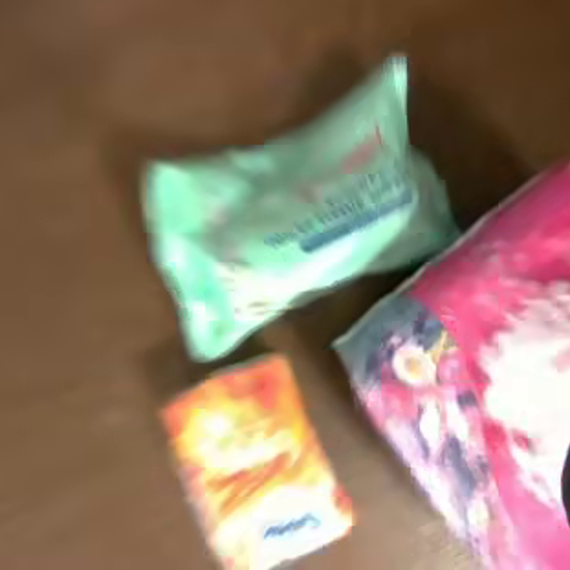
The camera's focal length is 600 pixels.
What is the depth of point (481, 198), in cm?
26.7
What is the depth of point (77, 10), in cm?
26.7
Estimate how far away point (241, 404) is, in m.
0.227
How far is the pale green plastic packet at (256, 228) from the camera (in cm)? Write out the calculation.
True size ≈ 11.1 cm
Opposite edges: (161, 271), (421, 156)
Size in pixels = √((421 - 161)² + (271 - 156)²) = 284 px
Distance from the camera = focal length · true size / size in pixels = 600 · 11.1 / 284 = 23.5 cm
